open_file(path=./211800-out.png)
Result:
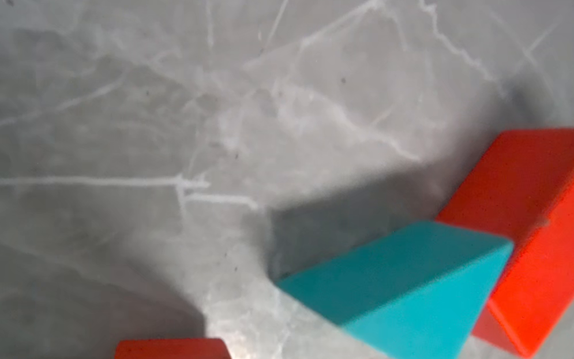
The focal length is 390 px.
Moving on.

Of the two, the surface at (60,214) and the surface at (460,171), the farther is the surface at (460,171).
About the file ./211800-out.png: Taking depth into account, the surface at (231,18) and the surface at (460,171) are 93 mm apart.
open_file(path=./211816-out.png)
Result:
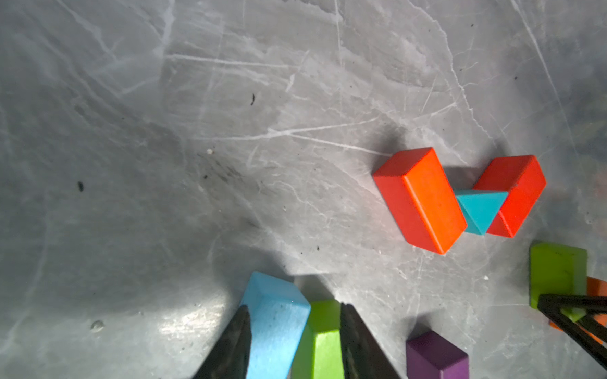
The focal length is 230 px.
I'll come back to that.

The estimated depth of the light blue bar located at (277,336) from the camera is 105 mm.
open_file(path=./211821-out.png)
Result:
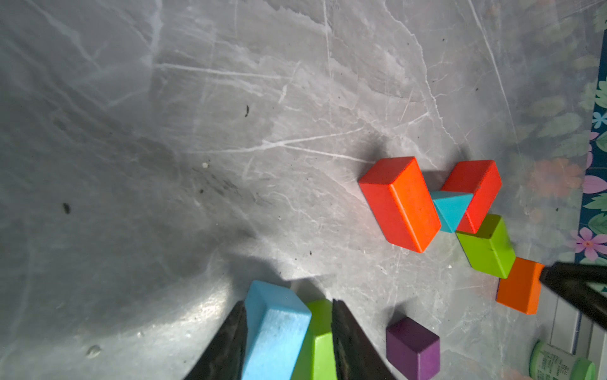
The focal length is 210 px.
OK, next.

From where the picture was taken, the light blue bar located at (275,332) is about 101 mm away.
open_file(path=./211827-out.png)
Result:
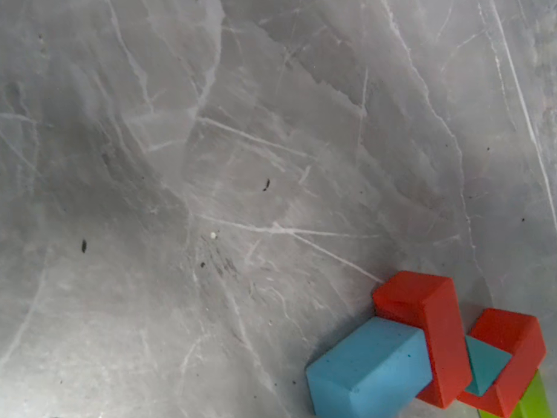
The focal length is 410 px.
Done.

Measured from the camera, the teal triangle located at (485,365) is 263 mm away.
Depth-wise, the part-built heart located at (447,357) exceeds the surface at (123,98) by 90 mm.
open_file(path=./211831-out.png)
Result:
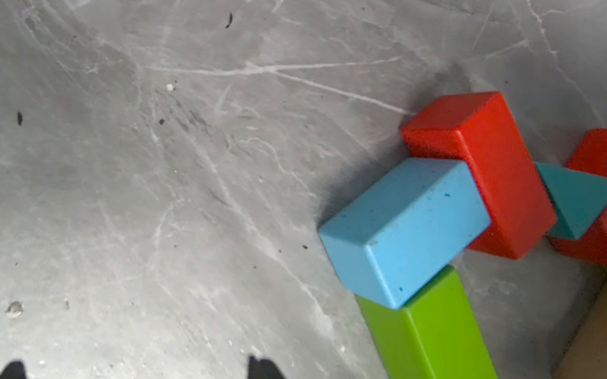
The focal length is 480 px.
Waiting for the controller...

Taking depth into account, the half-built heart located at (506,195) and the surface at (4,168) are 197 mm apart.
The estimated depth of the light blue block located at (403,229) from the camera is 203 mm.
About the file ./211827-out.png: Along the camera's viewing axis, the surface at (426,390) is 238 mm out.
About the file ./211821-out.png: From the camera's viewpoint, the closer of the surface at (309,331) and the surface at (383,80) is the surface at (309,331).
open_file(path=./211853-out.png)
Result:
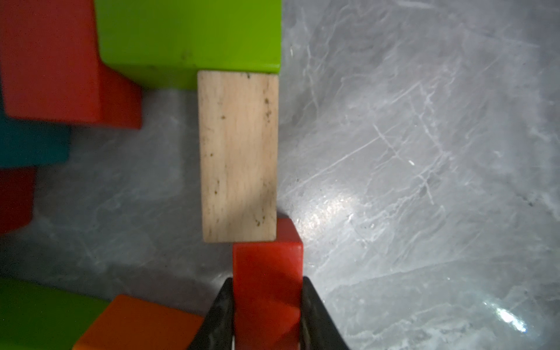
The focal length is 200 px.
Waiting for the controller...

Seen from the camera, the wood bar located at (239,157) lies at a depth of 73 mm.
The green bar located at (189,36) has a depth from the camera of 66 mm.
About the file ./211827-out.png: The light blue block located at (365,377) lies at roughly 199 mm from the camera.
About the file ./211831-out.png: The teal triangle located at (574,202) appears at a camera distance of 252 mm.
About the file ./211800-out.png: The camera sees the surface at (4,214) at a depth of 76 mm.
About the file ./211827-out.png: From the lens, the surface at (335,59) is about 225 mm away.
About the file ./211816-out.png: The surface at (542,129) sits 235 mm from the camera.
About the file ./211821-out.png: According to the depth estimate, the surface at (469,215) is 179 mm from the camera.
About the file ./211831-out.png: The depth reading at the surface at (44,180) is 151 mm.
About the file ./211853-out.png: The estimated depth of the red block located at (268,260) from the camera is 79 mm.
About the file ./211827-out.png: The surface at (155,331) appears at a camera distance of 157 mm.
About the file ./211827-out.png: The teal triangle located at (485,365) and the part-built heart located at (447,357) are 40 mm apart.
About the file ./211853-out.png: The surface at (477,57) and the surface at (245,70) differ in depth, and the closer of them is the surface at (245,70).
